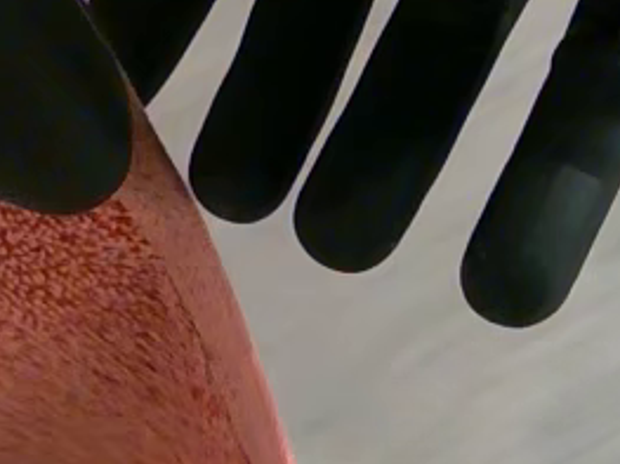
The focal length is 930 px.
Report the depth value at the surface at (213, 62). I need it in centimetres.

Roughly 55.4 cm.

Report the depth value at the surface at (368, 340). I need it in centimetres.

Roughly 56.1 cm.

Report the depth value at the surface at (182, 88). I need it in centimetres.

Roughly 55.0 cm.

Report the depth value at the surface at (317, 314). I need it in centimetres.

Roughly 55.7 cm.

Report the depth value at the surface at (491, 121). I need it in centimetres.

Roughly 58.2 cm.

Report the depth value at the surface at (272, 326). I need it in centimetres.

Roughly 55.2 cm.

